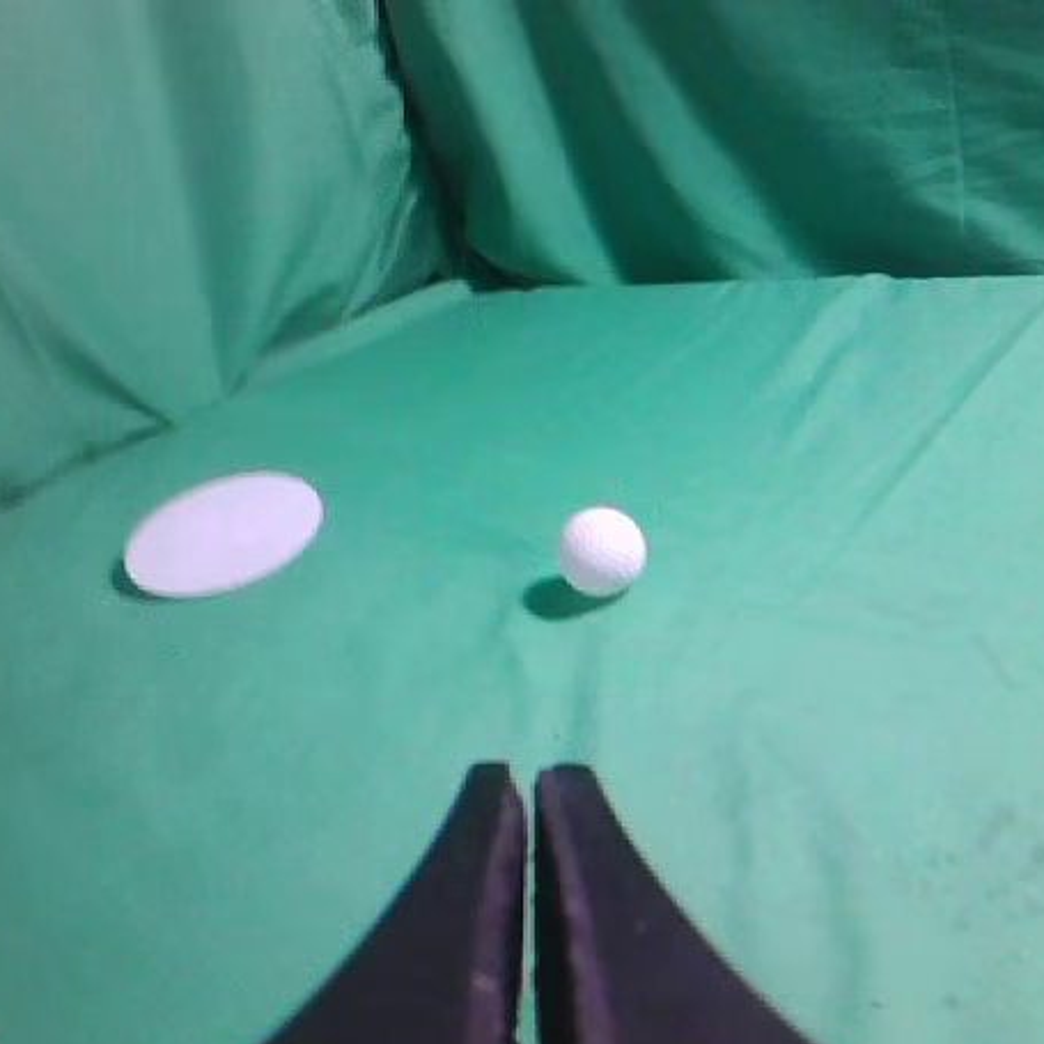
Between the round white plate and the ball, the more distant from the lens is the round white plate.
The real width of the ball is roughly 4 cm.
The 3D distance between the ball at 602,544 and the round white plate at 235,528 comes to 29 cm.
